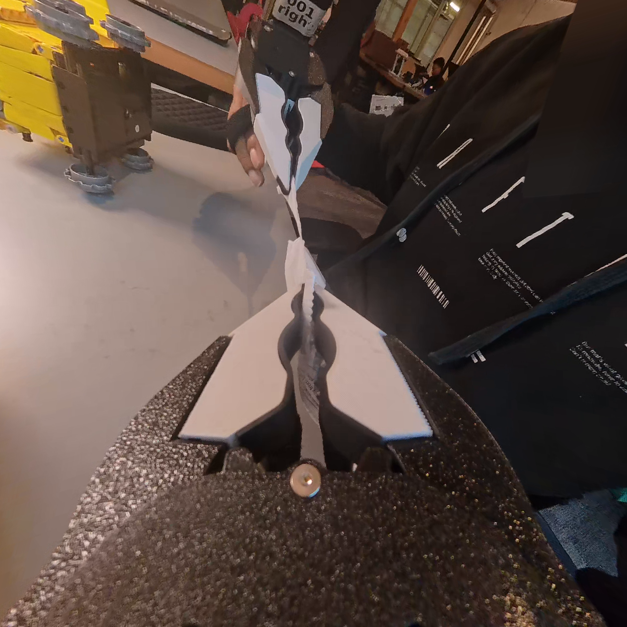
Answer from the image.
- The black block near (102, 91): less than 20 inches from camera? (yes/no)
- Yes
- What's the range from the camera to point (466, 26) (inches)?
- Approximately 180.8 inches.
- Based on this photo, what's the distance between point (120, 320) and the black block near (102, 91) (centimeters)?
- 20.6 centimeters
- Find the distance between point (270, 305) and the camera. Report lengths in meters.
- 0.113 meters, roughly.
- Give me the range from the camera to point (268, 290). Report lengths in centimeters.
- Somewhere near 28.8 centimeters.
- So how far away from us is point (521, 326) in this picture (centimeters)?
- About 18.8 centimeters from the camera.
